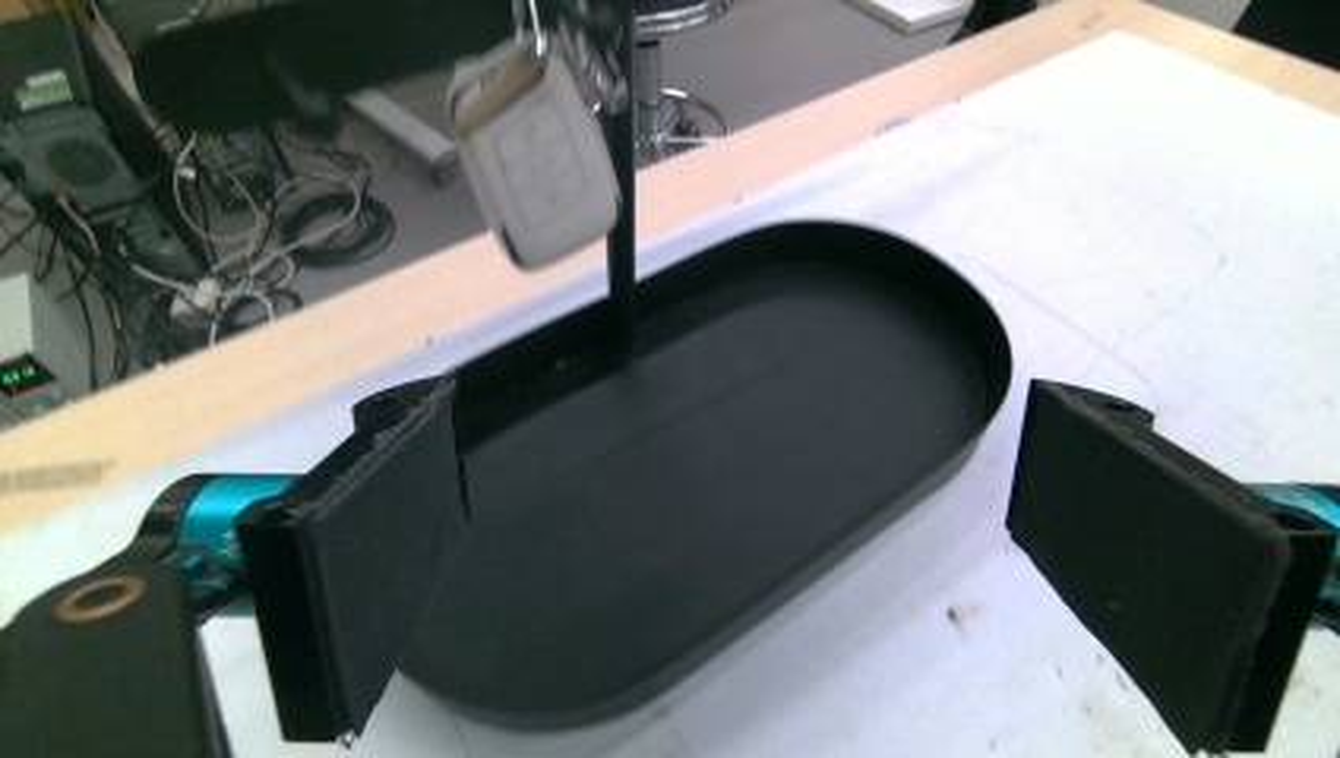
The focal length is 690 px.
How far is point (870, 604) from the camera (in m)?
0.260
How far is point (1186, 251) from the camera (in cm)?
38.4
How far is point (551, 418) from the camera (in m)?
0.313
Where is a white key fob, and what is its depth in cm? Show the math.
Position in the image: (538, 165)
Endpoints: (484, 55), (580, 247)
Size in the image = √((580 − 484)² + (247 − 55)²) = 215 px
Actual size ≈ 6.2 cm
Depth = focal length × actual size / size in the image = 690 × 6.2 / 215 = 19.9 cm
